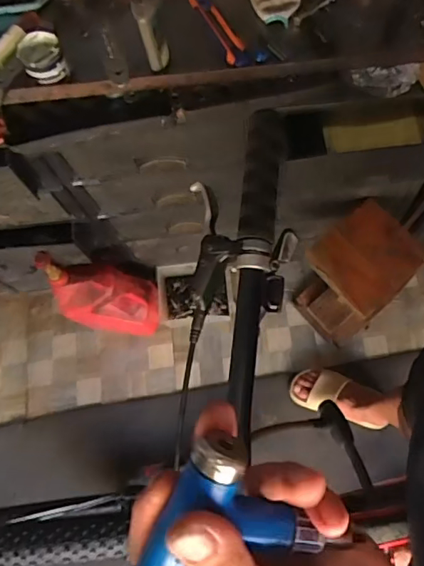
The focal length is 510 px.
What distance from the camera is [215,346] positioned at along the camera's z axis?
1.467 m

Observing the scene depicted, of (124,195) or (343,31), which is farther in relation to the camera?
(124,195)

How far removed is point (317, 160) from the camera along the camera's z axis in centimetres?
80.2

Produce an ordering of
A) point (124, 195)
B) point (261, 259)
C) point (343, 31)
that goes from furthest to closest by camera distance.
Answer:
point (124, 195)
point (343, 31)
point (261, 259)

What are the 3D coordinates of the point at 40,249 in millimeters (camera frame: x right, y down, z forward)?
(-352, -77, 1149)

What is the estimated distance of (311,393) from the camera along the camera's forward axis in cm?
135.3

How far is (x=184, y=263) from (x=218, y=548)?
4.047 feet

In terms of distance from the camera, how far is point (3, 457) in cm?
140.5

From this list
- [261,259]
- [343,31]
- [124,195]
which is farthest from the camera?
[124,195]

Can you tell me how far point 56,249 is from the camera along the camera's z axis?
3.774ft

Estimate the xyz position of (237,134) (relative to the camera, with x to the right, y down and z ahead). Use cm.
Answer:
(5.0, -25.8, 87.0)

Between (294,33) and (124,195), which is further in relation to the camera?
(124,195)

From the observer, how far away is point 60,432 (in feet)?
4.660

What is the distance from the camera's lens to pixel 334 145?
2.962 feet

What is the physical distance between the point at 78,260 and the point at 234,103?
591 millimetres

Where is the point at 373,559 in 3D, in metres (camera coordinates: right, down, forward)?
(0.084, 0.140, 0.258)

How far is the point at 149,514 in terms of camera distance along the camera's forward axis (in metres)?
0.238

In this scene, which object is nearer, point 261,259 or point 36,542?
point 261,259

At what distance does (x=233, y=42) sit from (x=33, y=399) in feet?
3.852

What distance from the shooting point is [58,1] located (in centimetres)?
71.1

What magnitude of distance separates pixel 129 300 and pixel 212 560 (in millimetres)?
1135

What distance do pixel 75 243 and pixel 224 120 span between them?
49.7 centimetres

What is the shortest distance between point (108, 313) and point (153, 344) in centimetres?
22.3
